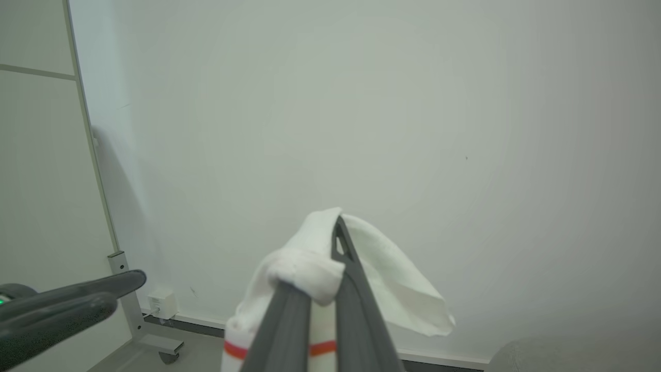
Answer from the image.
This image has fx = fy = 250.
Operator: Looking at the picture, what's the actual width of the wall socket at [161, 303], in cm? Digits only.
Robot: 9.8
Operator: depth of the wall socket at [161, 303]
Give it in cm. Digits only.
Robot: 91.7
